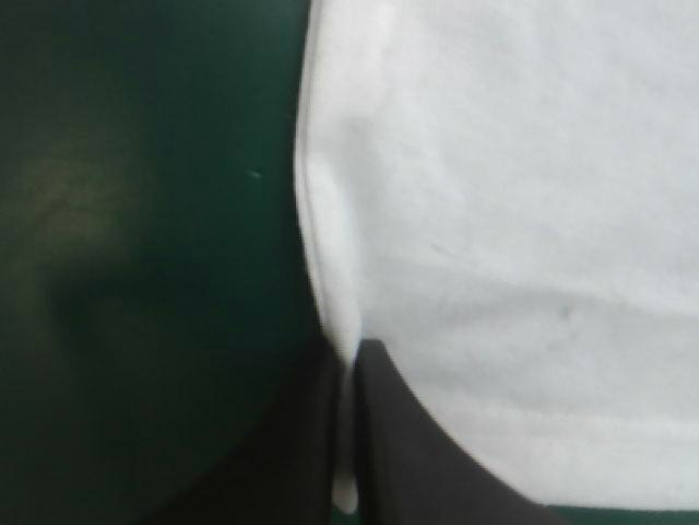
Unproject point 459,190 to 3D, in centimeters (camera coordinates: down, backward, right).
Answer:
(-0.9, -10.5, 2.2)

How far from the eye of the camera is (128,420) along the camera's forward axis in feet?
0.377

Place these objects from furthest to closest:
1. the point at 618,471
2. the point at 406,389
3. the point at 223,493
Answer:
the point at 618,471
the point at 406,389
the point at 223,493

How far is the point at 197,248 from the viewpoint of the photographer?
104 millimetres

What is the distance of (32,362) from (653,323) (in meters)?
0.130

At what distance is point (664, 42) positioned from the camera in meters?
0.101

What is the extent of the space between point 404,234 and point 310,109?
0.030 meters

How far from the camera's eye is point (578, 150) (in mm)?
106

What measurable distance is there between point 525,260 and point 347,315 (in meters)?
0.038

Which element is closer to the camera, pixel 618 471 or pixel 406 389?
pixel 406 389

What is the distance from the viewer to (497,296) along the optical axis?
112 millimetres

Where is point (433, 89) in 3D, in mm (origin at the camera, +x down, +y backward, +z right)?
(-27, -100, 16)

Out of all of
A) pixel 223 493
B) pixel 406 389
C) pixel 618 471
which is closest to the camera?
pixel 223 493

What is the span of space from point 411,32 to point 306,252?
1.77 inches

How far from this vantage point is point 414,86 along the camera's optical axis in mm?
100

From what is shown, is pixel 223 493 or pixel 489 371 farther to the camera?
pixel 489 371

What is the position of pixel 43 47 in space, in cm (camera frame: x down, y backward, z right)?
(-3.1, -9.1, -5.0)

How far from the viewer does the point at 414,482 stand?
6.7cm

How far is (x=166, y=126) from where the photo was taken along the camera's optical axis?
9.7cm

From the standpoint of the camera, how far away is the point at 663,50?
101 millimetres

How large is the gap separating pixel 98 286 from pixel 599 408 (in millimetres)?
112
